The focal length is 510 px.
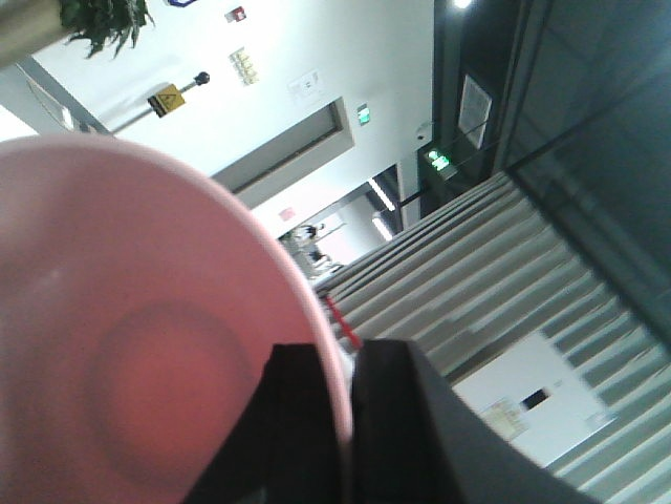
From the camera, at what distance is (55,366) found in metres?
0.155

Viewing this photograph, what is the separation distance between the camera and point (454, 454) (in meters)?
0.073

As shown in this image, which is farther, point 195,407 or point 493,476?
point 195,407

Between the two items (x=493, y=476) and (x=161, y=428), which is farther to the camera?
(x=161, y=428)

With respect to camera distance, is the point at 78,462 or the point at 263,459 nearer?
the point at 263,459

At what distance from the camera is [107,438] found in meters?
0.156

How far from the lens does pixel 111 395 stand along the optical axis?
15.8 centimetres

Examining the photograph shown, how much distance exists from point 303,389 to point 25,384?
0.100 metres

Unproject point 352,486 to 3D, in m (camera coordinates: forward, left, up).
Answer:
(0.083, -0.003, -0.039)

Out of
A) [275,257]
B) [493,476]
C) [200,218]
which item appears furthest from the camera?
[200,218]

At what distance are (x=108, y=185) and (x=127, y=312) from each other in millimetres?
46

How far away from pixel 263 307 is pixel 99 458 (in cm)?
6.6

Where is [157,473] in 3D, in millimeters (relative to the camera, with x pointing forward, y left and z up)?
(155, 52, -69)

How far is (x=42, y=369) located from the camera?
0.503ft

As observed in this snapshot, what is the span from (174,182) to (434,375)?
0.259 ft

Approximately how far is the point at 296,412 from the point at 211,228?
6.7 cm

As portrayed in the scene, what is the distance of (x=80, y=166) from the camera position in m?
0.125

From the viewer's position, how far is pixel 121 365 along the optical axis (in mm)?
159

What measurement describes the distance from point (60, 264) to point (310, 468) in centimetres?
10.6

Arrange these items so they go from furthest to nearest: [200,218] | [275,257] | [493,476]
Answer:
1. [200,218]
2. [275,257]
3. [493,476]

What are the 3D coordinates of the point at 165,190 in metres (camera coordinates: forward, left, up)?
(0.134, 0.043, 0.013)

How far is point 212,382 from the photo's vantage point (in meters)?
0.161

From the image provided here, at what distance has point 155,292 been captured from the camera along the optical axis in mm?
159
